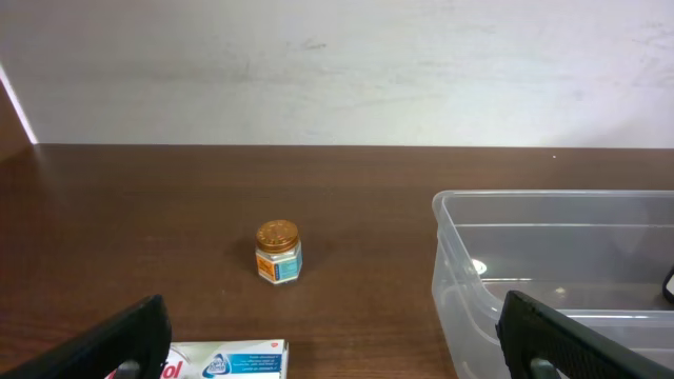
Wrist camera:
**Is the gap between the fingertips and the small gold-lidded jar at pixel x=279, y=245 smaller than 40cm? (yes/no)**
Yes

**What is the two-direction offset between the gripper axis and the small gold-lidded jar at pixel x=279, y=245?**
Left 5.5cm and down 11.4cm

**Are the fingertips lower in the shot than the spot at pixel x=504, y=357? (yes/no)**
No

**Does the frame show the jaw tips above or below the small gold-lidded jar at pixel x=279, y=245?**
Below

